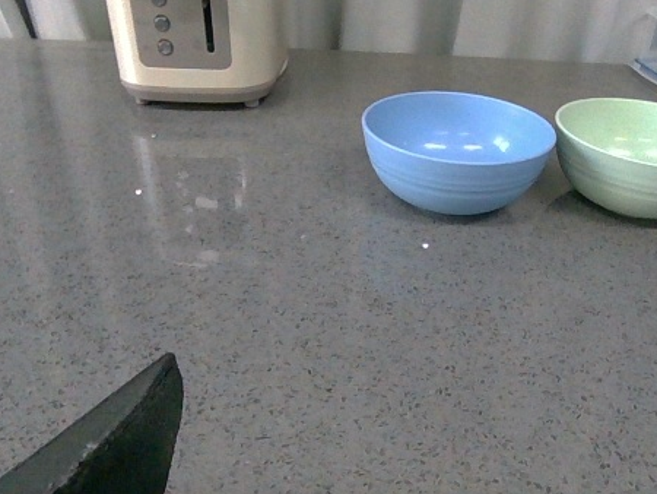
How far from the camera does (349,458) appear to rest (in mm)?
237

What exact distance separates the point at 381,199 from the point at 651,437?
24.2cm

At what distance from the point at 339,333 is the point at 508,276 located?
11.6 centimetres

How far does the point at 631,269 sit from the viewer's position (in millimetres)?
355

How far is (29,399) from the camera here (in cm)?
26.4

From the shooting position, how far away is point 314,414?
257 millimetres

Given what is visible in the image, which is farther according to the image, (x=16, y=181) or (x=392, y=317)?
(x=16, y=181)

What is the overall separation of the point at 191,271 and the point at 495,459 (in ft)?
0.663

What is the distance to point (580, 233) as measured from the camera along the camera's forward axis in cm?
39.2

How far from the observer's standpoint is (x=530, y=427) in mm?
249

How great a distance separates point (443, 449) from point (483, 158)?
265 mm

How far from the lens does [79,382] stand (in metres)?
0.273

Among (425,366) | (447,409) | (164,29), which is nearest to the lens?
(447,409)

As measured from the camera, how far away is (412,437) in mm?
246

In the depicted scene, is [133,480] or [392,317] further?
[392,317]

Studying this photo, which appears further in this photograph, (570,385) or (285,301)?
(285,301)

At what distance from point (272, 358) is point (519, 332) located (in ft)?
0.426

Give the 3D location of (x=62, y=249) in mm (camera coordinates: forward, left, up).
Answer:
(370, 164, -1)

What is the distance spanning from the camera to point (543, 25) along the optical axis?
2.545ft

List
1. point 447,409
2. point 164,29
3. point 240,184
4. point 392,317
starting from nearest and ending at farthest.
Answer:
point 447,409 → point 392,317 → point 240,184 → point 164,29

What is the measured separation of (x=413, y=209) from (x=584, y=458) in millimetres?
219

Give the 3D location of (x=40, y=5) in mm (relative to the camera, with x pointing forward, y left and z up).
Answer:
(798, 382, 321)

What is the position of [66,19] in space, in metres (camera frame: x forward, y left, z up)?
(0.805, 0.351, 0.305)
